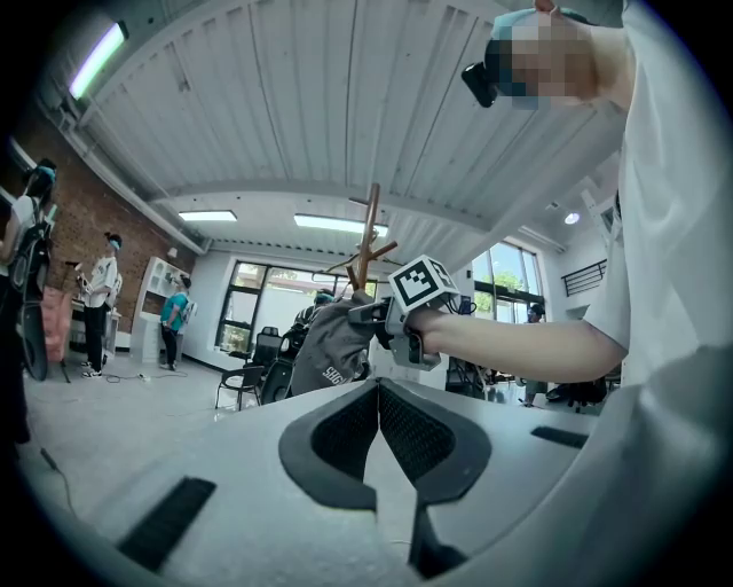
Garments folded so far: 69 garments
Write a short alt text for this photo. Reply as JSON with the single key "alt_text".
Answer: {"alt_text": "Fisheye view of a bright workshop-like room, with a black gripper in front, a person's outstretched arm wearing a device with a marker cube, and several people in the background."}
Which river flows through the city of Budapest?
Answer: The Danube
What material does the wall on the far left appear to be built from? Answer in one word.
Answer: Brick
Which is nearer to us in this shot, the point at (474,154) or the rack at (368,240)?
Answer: The rack at (368,240) is closer.
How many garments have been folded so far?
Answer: So far, 69 garments have been folded.
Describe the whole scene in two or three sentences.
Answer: A fisheye camera looks across a light table in a large, bright room with a ribbed white ceiling and big windows. A person in a white top reaches across from the right, with a device bearing a black-and-white marker cube at the hand, near some dark grey fabric. Several other people stand in the background, some of them wearing backpacks.
